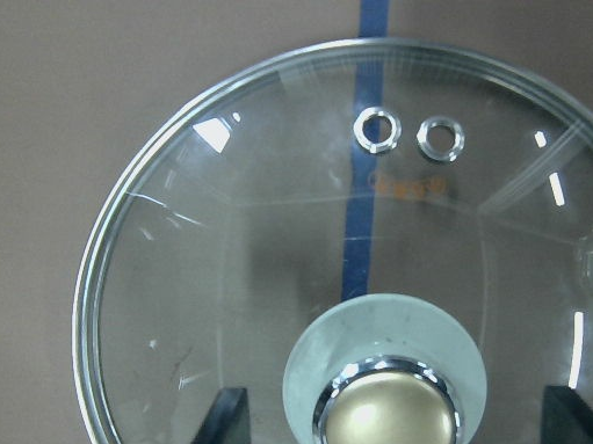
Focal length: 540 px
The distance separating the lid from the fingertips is 10 centimeters.
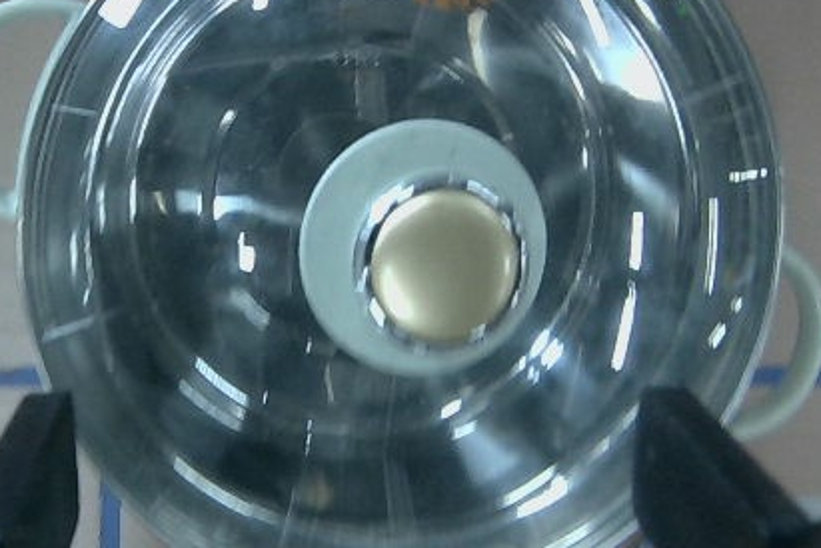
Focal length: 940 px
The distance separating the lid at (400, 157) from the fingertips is 10 centimeters.
